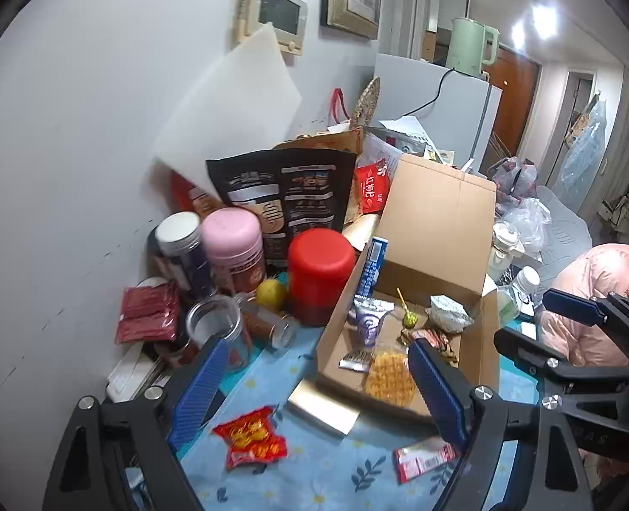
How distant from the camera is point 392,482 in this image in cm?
25.7

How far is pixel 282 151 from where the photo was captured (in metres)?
0.37

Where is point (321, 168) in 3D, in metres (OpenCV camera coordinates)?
(0.011, -0.140, 0.403)

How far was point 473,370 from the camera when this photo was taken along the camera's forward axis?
328 millimetres

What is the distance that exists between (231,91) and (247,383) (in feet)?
1.64

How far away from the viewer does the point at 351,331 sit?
444 mm

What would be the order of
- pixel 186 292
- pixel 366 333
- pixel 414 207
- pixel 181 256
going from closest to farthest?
pixel 181 256, pixel 186 292, pixel 366 333, pixel 414 207

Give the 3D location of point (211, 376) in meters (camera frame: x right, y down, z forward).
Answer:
(-0.042, 0.049, 0.091)

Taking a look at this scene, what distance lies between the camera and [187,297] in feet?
1.14

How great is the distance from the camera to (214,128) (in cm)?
38.3

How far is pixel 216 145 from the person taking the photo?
1.302ft

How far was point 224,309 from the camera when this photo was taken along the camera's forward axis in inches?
14.00

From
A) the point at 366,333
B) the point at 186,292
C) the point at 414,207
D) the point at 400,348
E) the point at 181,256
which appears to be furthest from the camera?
the point at 414,207

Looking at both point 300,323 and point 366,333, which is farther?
point 300,323

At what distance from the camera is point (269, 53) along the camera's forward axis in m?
0.41

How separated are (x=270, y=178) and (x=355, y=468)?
1.534 feet

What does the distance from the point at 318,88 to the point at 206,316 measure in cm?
71.3

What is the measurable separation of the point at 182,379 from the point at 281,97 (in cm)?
58.3

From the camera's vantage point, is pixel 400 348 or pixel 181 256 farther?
pixel 400 348

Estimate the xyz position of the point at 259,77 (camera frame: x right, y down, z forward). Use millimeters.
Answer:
(-109, -356, 421)

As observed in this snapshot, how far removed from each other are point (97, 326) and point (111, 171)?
0.24 metres

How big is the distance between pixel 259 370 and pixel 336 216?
0.30 metres

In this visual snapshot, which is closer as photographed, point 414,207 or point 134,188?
point 134,188
